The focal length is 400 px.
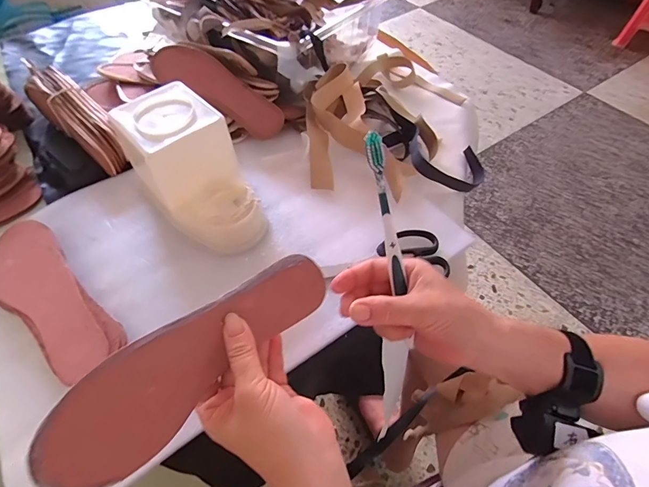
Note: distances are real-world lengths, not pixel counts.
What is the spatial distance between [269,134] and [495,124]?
1351mm

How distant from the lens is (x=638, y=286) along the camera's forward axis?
1.202 m

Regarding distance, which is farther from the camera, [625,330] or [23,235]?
[625,330]

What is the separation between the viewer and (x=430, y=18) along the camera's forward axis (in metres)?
2.109

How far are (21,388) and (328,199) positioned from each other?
0.372 m

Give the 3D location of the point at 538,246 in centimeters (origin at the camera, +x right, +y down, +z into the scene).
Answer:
(69.5, 1.0, 129.9)

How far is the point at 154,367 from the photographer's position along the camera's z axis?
276 millimetres

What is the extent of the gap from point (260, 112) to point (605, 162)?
4.877 feet

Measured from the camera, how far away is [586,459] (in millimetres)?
271

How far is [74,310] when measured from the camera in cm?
40.1

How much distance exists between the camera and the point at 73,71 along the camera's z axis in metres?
0.733

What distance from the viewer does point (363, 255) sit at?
0.451 metres

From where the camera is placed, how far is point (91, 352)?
0.372 metres

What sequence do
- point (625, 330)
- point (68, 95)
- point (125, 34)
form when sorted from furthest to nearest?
point (625, 330)
point (125, 34)
point (68, 95)

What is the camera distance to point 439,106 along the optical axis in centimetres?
63.2

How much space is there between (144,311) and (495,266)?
1.110m

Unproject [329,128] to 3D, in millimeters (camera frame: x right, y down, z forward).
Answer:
(7, -157, 544)

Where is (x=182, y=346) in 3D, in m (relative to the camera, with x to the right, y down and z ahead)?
(-0.103, 0.075, 0.287)

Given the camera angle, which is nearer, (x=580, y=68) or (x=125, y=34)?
(x=125, y=34)

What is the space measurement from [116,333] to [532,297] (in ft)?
3.793

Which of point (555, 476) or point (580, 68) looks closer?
point (555, 476)

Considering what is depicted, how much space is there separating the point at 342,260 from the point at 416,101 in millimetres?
343

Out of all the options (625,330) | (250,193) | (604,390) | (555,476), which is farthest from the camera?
(625,330)
